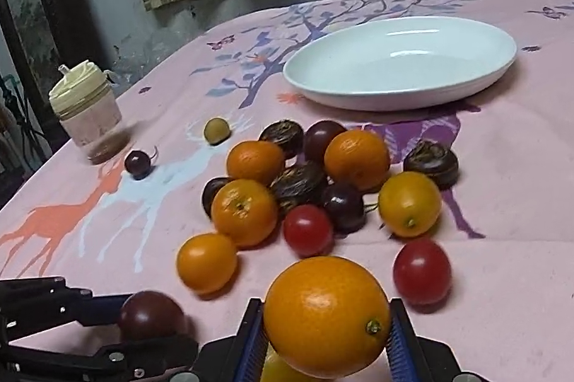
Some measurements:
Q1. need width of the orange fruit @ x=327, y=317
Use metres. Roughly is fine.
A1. Approx. 0.04 m.

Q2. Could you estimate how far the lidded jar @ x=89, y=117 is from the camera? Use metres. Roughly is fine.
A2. Approx. 0.41 m.

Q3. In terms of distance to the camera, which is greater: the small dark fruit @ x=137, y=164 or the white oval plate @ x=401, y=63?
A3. The white oval plate.

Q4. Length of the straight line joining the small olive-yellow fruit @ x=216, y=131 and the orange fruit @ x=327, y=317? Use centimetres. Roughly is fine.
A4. Approx. 32 cm.

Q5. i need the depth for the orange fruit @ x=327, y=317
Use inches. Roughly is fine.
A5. Approx. 4 in.

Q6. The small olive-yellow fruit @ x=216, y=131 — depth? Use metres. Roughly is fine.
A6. Approx. 0.38 m.

